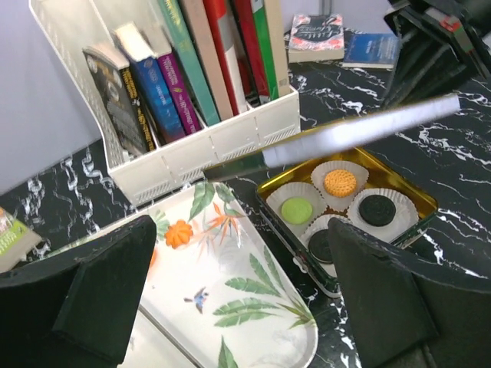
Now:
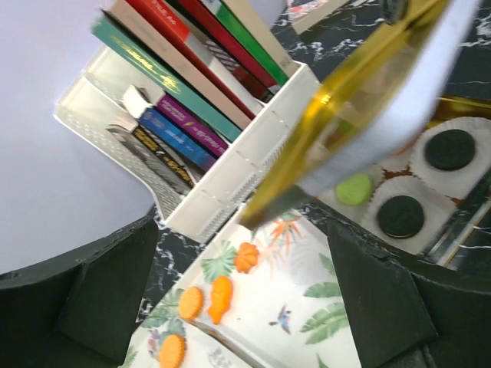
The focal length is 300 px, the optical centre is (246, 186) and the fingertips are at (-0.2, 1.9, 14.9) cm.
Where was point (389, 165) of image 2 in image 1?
[332, 204]
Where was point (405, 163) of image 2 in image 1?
[344, 207]
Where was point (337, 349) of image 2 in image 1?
[242, 337]
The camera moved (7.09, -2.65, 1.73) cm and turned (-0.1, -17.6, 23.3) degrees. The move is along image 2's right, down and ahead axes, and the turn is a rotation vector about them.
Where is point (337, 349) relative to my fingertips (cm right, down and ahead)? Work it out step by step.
Match in image 1: (242, 337)
Lens distortion: small
Without the rotation = (242, 337) rotated by (0.1, 17.6, -23.3) degrees = (401, 317)
Parallax in x = 401 - 337 = 64 px
Pixels from centre = 401 - 246 = 155 px
Depth = (focal length * move right - pixels from centre * move ahead) / parallax = (300 * 7.09 - 155 * 1.73) / 64 = (2127 - 268.15) / 64 = 1858.85 / 64 = 29.0 cm
Right of the camera: about 9.0 cm
Down from the camera: about 15.9 cm
From the fingertips = (right, down, depth) - fingertips = (9.0, 15.9, 29.0) - (-0.2, 1.9, 14.9) = (9.2, 14.0, 14.1) cm
Would the fingertips close on that exact spot? no
